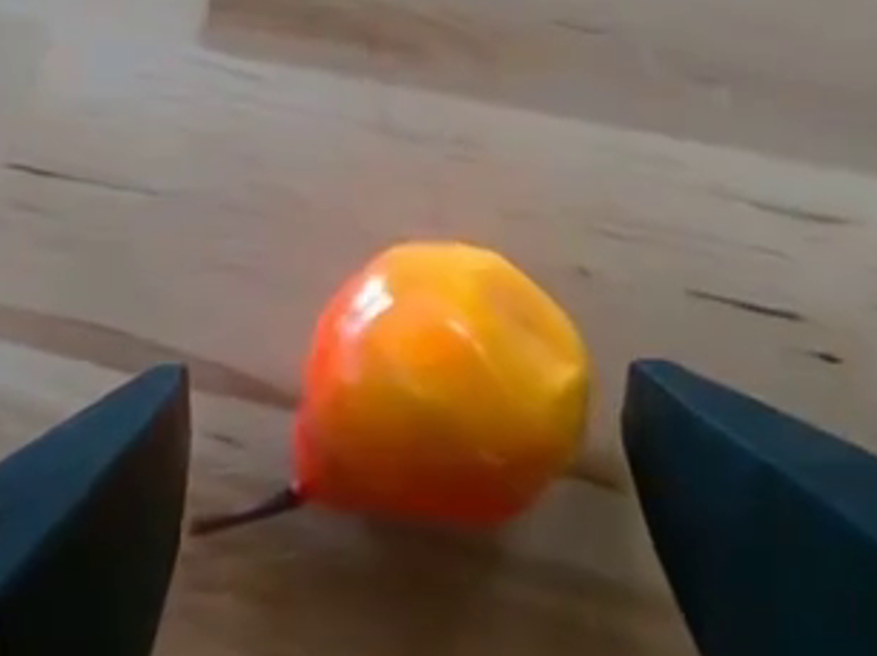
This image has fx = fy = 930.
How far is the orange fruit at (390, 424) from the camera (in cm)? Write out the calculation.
Physical size: about 2.9 cm
Edges: (387, 248), (392, 520)
Size in pixels = sqrt((392 - 387)^2 + (520 - 248)^2) = 272 px
Distance from the camera = focal length * physical size / size in pixels = 930 * 2.9 / 272 = 9.9 cm
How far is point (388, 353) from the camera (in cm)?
9.2
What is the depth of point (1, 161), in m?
0.132
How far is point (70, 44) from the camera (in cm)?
13.5
